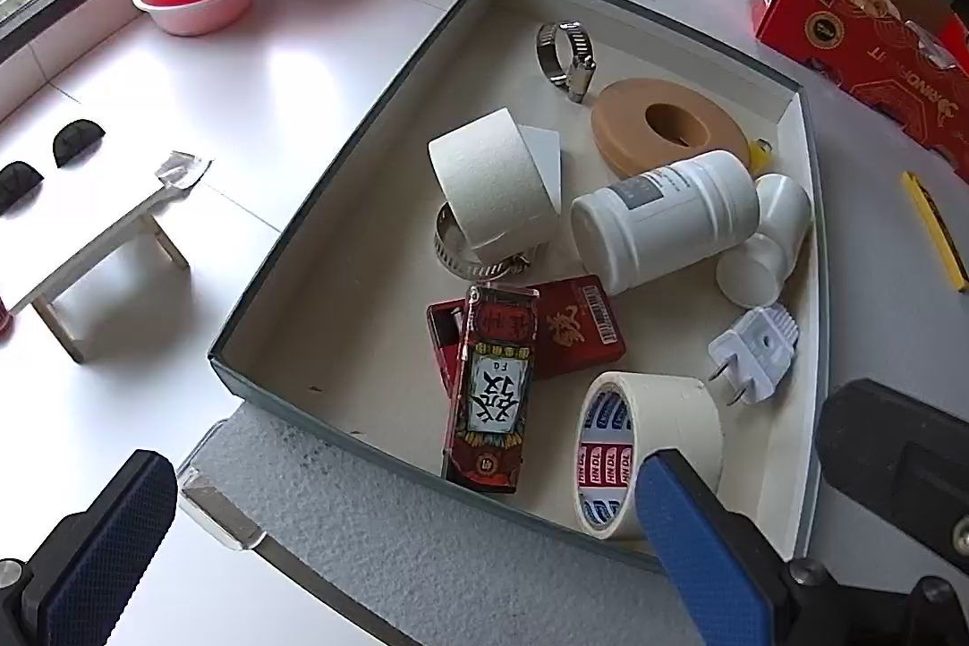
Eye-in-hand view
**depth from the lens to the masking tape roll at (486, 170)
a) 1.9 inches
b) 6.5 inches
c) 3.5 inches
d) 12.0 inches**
b

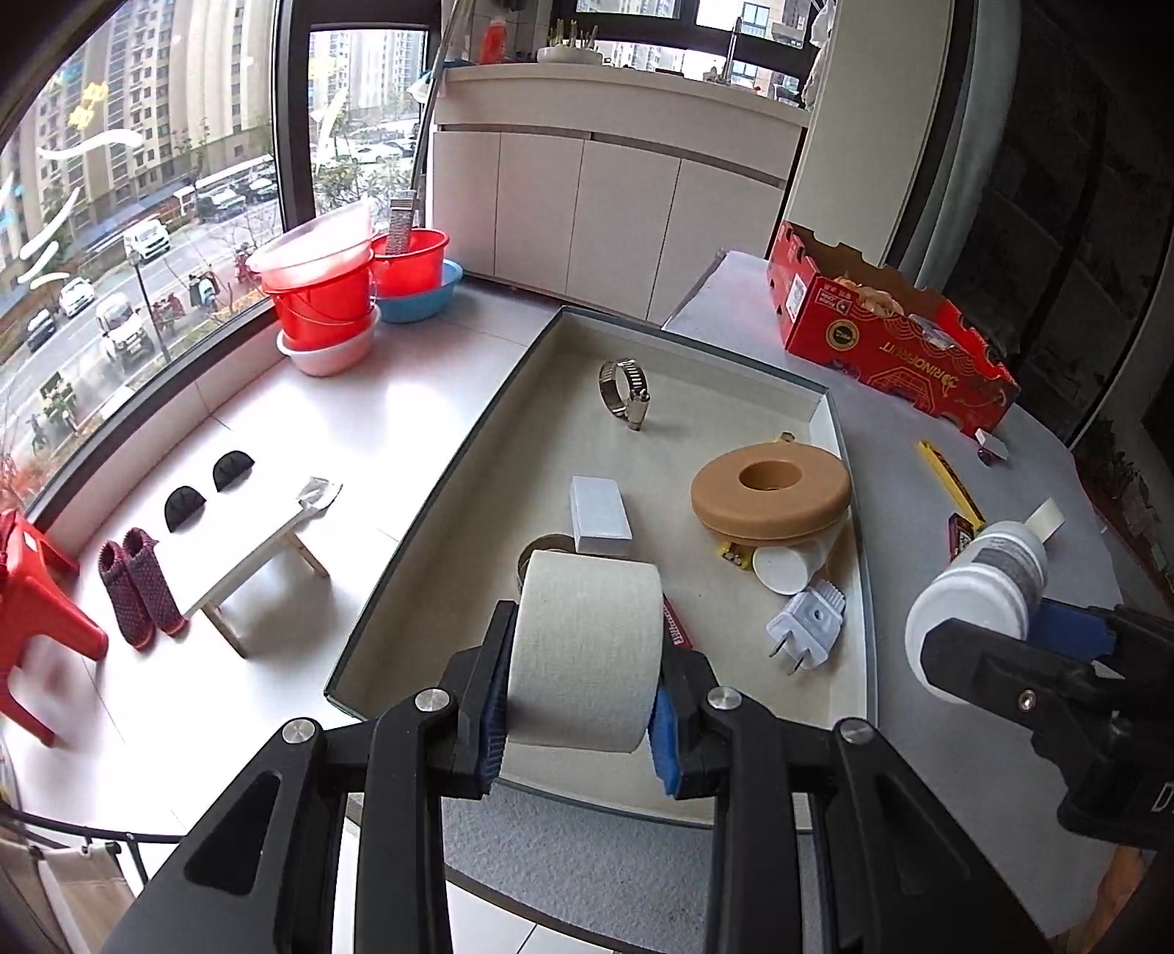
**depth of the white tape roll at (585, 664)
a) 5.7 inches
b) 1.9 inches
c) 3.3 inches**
c

